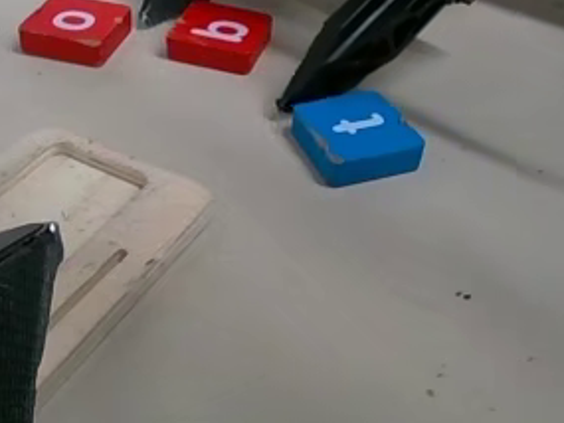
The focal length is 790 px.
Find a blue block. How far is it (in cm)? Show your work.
Location: (357, 141)
Opposite edges: (302, 149), (408, 126)
Size in pixels = √((408 − 302)² + (149 − 126)²) = 108 px
True size ≈ 3.2 cm
Depth = focal length × true size ÷ size in pixels = 790 × 3.2 ÷ 108 = 23.4 cm
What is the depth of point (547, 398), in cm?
17.1
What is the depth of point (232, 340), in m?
0.18
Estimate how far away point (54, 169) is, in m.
0.22
